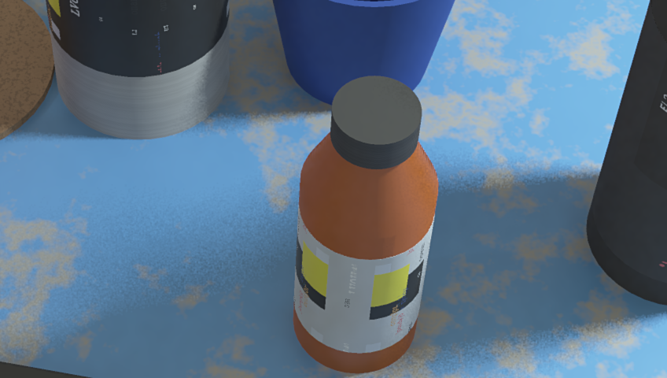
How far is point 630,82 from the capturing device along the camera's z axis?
58.5cm

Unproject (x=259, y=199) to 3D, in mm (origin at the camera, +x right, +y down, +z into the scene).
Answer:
(-31, 4, 661)

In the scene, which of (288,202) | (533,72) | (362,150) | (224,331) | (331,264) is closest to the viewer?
(362,150)

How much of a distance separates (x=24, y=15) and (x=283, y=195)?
152 mm

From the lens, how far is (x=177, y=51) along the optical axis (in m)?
0.64

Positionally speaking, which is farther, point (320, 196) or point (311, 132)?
point (311, 132)

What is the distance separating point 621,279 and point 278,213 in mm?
142

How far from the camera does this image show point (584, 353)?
622mm

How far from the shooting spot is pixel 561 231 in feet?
2.16

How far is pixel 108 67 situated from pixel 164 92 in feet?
0.09

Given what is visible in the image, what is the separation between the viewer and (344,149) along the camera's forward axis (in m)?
0.53

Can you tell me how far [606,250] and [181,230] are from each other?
17.3cm

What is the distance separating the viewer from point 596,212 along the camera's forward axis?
640 millimetres

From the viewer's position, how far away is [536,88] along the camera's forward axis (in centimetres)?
70.6

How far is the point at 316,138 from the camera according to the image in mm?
683

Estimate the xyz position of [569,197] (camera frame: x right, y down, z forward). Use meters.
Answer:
(0.100, 0.003, 0.670)

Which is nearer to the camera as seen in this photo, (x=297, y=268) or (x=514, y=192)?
(x=297, y=268)
